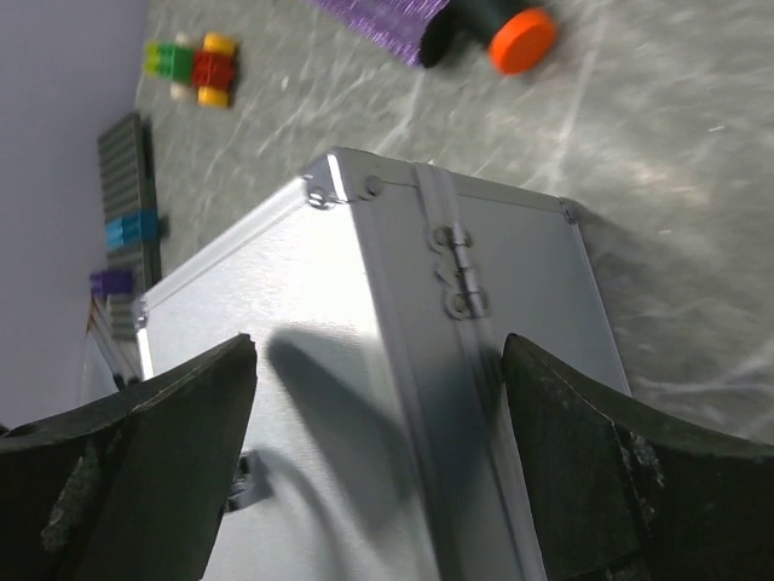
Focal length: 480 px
How much left-right adjustment before the fingers are lined up with the lid? Roughly is fine. Answer in a sentence.
Answer:
Taken left-right from the claw, the lid is located 7 centimeters right.
How far forward is the lid, measured from the fingertips along where the gripper points? Roughly is fine. Answer in a sentence.
Answer:
The approach depth from the fingertips to the lid is about 16 centimeters.
